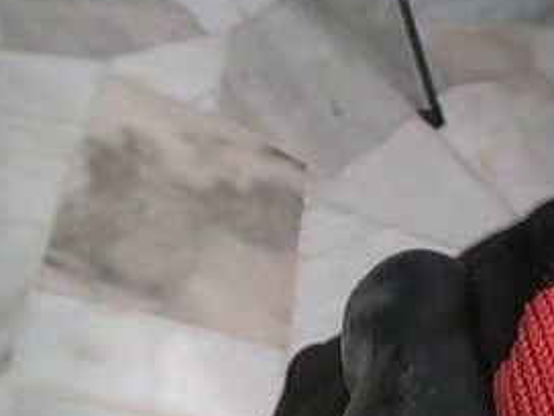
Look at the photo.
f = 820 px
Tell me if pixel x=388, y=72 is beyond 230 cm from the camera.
no
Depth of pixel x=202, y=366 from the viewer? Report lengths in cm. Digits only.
94.8
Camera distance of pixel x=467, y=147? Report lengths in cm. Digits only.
116.7
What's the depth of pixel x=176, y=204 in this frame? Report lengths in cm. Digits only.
108.8
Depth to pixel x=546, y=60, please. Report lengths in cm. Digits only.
128.6
